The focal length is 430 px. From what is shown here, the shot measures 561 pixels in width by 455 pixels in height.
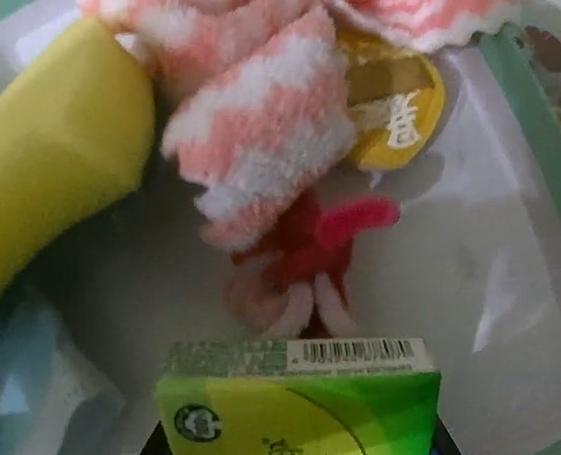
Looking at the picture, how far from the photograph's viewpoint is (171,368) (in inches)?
3.58

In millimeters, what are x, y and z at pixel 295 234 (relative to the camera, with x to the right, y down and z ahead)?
(4, 2, 108)

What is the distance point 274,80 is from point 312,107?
0.033 ft

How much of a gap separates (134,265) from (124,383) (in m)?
0.038

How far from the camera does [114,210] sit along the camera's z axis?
139mm

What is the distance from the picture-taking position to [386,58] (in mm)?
128

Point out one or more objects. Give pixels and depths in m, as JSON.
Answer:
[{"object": "pink-striped towel", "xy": [324, 42], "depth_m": 0.098}]

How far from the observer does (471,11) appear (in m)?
0.119

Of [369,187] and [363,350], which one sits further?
[369,187]

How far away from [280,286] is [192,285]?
0.035m

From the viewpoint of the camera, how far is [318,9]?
0.367ft

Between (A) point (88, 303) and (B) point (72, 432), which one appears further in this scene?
(A) point (88, 303)

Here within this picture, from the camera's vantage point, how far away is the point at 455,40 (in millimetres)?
124

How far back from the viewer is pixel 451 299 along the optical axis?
125 mm

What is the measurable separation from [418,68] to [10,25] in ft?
0.584

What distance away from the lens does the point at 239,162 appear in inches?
3.33

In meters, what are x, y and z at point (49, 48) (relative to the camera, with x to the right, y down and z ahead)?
(-0.064, -0.053, 0.103)
